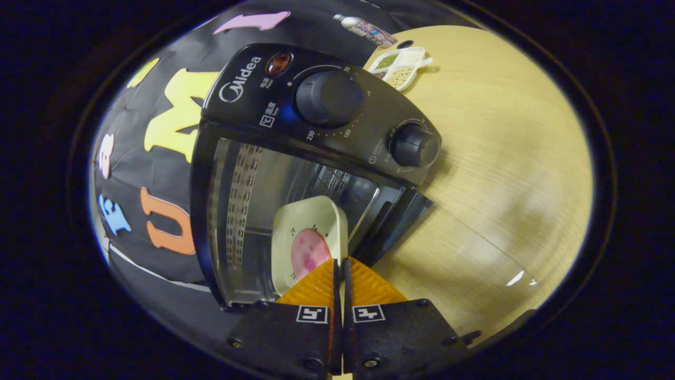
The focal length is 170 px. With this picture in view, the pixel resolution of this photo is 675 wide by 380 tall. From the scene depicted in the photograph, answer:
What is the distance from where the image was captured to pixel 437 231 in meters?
0.148

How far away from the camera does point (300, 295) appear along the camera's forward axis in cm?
8.6

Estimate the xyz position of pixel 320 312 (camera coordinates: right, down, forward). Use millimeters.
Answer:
(-9, 64, 61)

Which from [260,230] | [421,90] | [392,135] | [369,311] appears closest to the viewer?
[369,311]

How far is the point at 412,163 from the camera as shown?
0.372 ft

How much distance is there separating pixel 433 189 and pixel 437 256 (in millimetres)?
80

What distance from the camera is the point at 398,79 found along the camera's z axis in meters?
0.210

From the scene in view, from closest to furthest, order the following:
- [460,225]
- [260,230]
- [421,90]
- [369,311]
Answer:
[369,311], [460,225], [421,90], [260,230]

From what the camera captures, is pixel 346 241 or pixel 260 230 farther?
pixel 260 230

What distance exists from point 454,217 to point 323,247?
0.135m

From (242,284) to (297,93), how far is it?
0.280 meters

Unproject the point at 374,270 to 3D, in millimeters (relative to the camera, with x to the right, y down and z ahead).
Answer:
(48, 115, 202)

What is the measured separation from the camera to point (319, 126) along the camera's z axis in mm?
81

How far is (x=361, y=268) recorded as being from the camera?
0.123 m

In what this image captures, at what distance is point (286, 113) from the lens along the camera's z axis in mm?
70

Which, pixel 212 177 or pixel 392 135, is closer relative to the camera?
pixel 212 177

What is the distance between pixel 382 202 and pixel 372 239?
0.161ft

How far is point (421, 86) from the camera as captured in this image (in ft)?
0.613

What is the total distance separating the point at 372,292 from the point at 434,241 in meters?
0.099

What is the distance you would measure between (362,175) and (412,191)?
0.065 m

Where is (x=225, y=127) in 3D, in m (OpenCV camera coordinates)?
(-0.055, -0.037, 0.062)

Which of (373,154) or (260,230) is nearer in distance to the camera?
(373,154)

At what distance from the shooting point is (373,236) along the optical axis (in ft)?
0.565
